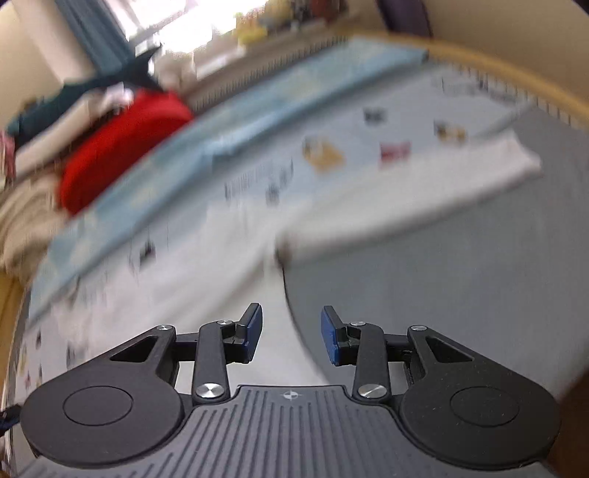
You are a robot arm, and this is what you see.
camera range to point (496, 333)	218 mm.
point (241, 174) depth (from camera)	592 mm.
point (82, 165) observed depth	678 mm.
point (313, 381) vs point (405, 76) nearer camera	Point (313, 381).
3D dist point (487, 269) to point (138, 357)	335 mm.
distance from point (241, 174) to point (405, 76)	530 mm.
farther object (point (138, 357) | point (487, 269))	Point (487, 269).
